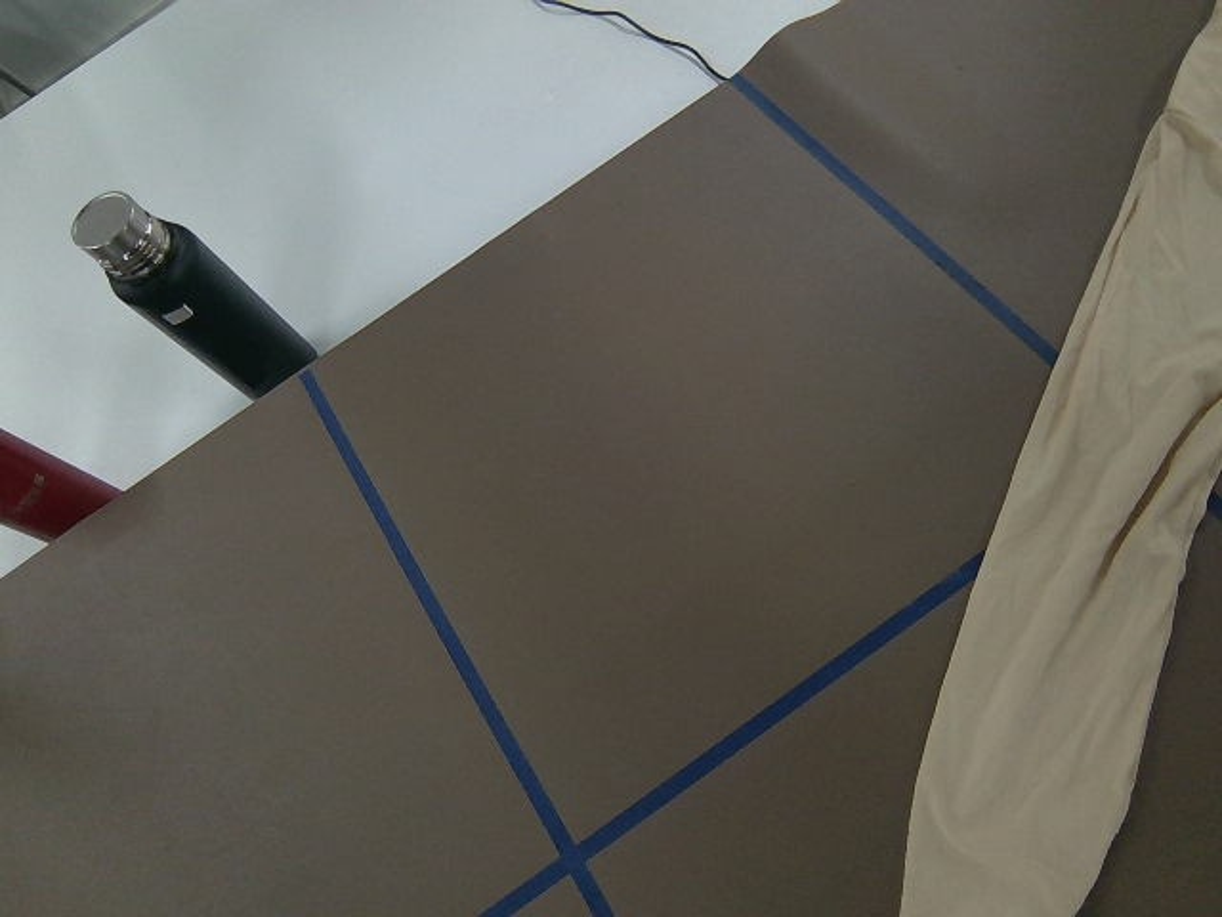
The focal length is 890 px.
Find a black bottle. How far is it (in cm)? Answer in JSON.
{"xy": [163, 272], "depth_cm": 63.0}
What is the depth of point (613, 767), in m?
0.507
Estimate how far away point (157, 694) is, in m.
0.591
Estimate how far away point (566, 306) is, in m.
0.640
